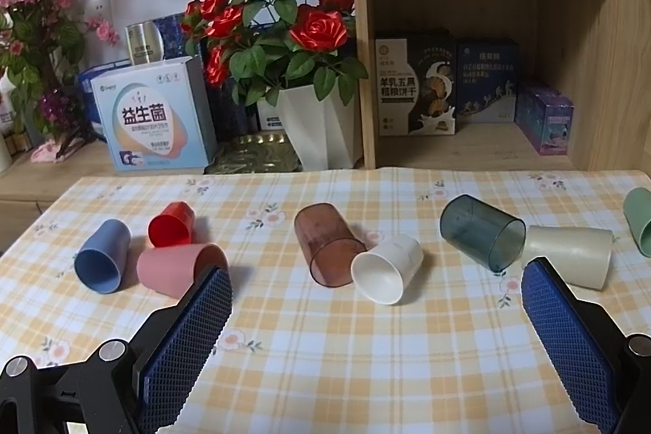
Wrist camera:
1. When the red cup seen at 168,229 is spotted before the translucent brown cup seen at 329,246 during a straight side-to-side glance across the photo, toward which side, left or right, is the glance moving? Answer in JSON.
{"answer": "right"}
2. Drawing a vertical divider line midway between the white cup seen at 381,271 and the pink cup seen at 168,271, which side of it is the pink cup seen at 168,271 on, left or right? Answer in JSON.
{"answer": "left"}
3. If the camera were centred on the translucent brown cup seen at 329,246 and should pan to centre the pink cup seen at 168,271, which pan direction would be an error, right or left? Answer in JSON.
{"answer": "right"}
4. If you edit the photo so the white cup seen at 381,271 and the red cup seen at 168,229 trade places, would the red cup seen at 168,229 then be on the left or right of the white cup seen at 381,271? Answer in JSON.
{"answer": "right"}
